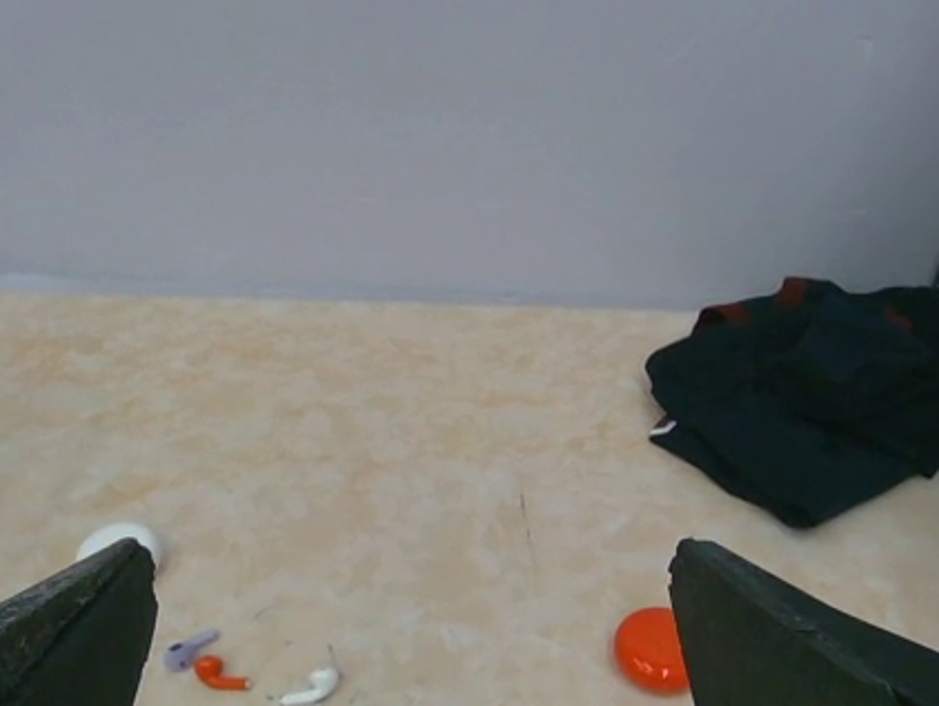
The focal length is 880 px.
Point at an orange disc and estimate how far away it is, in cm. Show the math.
Pixel: (646, 640)
Edges: (639, 611), (657, 692)
Size in pixels = sqrt((657 - 639)^2 + (692 - 611)^2) = 83 px
Actual size: about 4.3 cm
Distance = focal length * actual size / size in pixels = 880 * 4.3 / 83 = 45.6 cm
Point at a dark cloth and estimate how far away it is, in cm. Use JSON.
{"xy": [813, 395], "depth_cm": 55.8}
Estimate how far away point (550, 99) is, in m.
0.646
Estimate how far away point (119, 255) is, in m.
0.778
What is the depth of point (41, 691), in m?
0.104
